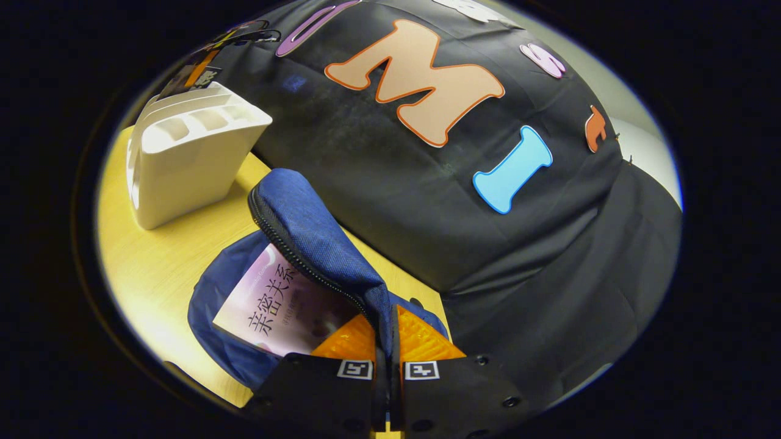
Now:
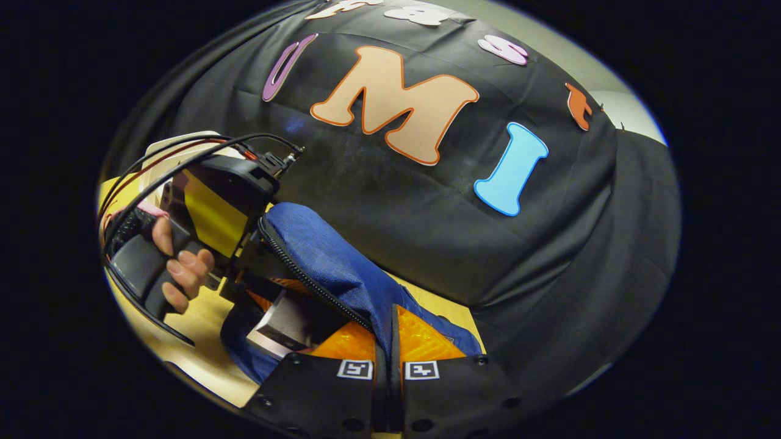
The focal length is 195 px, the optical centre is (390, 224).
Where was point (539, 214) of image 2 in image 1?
[526, 217]
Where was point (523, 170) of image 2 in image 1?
[523, 173]
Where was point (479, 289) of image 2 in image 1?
[453, 278]
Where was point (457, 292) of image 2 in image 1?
[432, 277]
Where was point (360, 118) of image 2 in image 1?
[376, 86]
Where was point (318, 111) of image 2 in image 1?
[333, 71]
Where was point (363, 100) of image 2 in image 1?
[385, 69]
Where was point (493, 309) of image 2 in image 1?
[461, 299]
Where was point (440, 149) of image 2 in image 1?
[450, 133]
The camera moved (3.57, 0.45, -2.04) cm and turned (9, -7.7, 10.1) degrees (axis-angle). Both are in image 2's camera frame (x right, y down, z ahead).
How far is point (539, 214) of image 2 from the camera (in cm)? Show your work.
Same point in image 1: (526, 217)
Lens distortion: too large to triangulate
Depth by eye ≈ 47.2 cm
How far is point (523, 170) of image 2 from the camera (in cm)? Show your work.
Same point in image 1: (523, 173)
Lens distortion: too large to triangulate
Depth by eye ≈ 44.5 cm
